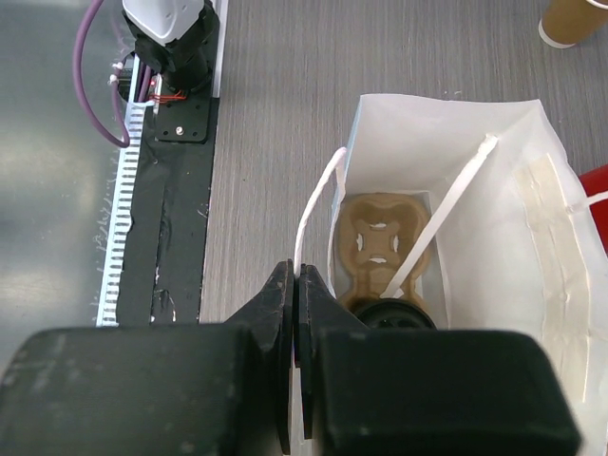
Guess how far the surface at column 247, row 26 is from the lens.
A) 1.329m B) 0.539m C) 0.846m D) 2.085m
B)

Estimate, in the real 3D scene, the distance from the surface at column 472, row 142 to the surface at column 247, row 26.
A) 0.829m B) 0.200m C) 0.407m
C)

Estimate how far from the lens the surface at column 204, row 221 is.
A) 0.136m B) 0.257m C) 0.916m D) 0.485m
D)

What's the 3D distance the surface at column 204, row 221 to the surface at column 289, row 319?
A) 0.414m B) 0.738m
A)

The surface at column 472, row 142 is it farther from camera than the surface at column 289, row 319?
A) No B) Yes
B)

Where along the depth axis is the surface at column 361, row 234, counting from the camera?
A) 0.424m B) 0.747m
A)

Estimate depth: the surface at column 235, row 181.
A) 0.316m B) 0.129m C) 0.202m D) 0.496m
D)

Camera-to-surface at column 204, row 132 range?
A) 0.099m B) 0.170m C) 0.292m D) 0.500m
D)

